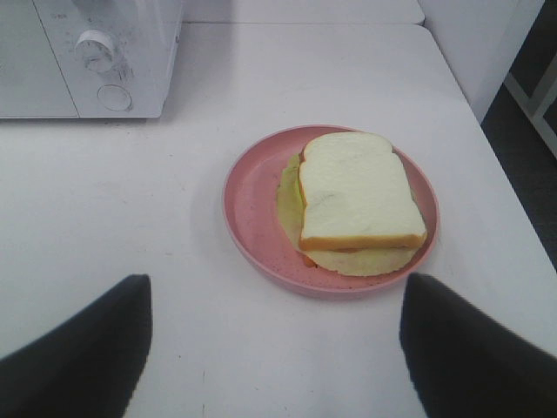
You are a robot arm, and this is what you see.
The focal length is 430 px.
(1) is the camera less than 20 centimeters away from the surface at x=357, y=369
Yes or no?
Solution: no
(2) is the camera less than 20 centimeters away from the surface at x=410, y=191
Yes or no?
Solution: no
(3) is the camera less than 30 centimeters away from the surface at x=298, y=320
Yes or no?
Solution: no
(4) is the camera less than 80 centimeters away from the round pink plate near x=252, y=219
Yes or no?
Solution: yes
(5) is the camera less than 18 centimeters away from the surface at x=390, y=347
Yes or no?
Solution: no
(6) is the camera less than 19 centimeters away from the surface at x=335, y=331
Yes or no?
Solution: no
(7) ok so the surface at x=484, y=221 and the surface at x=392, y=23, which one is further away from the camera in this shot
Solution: The more distant is the surface at x=392, y=23.
